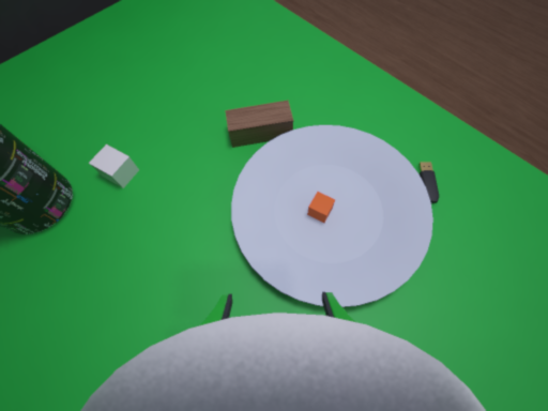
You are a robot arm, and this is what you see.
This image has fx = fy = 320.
quick q: the plug seen at (429, 181) under 30 inches from the cam? (yes/no)
Yes

Which is at a greater distance from the camera, the plate seen at (356, 228) or the spot at (361, 27)? Tell me briefly.
It's the spot at (361, 27).

Tell me how much more distant the spot at (173, 97) is than the spot at (429, 230). A rough figure will do. Tell me briefly.
Just about 4 inches.

From where this photo was taken, how far away is the block seen at (320, 207)? A rough figure will do. Tell me briefly.
About 12 inches.

Depth estimate for the spot at (463, 234), please. A rough figure will do. Tell me briefly.
Close to 13 inches.

Estimate the distance between the camera and the spot at (513, 132). A rough figure will do. Tell me briefly.
The camera is 51 inches from the spot at (513, 132).

